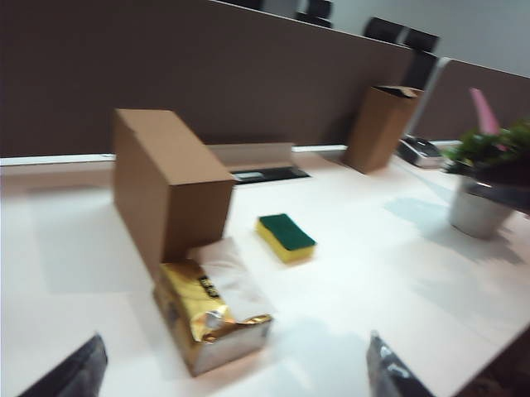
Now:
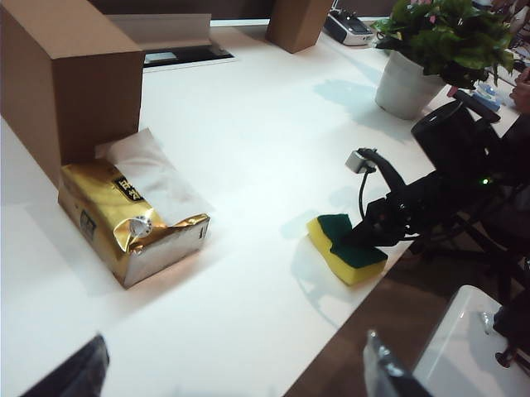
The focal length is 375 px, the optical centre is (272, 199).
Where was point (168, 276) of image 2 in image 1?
[231, 371]
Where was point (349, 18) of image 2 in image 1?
[421, 143]
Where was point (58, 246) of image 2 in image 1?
[146, 331]
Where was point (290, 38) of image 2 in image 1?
[362, 161]
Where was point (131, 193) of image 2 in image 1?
[210, 290]
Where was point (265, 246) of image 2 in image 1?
[323, 355]
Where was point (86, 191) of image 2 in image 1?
[175, 285]
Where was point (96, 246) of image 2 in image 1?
[175, 335]
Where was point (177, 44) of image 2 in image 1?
[264, 166]
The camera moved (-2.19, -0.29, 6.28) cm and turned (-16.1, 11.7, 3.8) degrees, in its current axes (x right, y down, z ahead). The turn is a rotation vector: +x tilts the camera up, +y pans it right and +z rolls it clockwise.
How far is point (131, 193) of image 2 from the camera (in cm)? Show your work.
Match in image 1: (210, 290)
Lens distortion: small
Without the rotation = (210, 290) rotated by (16.1, -11.7, -3.8) degrees = (133, 191)
Parallax in x = 133 - 131 = 2 px, too small to triangulate
Estimated depth ≈ 38.7 cm
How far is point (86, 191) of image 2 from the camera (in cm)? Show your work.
Match in image 1: (175, 285)
Lens distortion: small
Without the rotation = (175, 285) rotated by (16.1, -11.7, -3.8) degrees = (94, 189)
Parallax in x = 94 - 86 = 8 px, too small to triangulate
Estimated depth ≈ 38.1 cm
